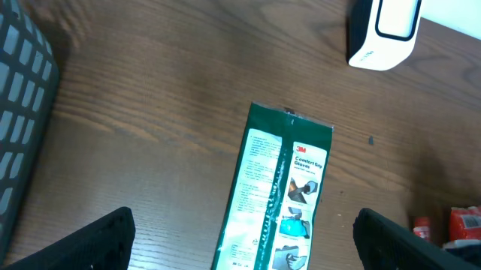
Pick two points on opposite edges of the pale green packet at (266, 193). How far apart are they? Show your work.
Physical size: about 12.8 cm
Edges: (232, 186), (316, 205)
Size in the image = sqrt((316 - 232)^2 + (205 - 186)^2) = 86 px
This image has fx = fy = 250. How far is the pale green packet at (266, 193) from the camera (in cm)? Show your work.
Depth = focal length * physical size / size in the image = 250 * 12.8 / 86 = 37.2 cm
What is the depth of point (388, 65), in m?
0.421
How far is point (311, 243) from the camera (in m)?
0.364
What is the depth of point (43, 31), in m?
0.323
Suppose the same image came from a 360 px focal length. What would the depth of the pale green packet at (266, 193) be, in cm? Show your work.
Depth = focal length * physical size / size in the image = 360 * 12.8 / 86 = 53.6 cm
